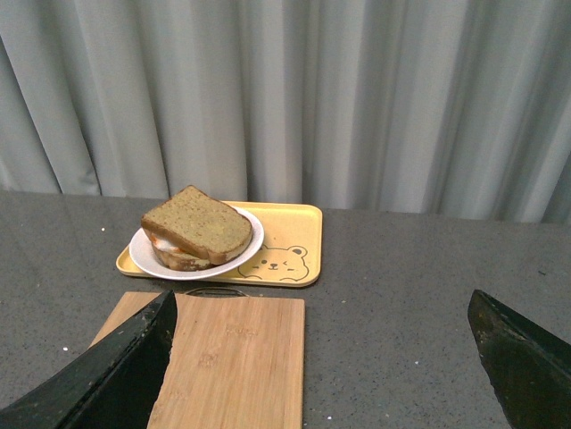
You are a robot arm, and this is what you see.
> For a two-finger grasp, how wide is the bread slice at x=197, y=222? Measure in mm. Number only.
143
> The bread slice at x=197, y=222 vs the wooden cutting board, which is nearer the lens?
wooden cutting board
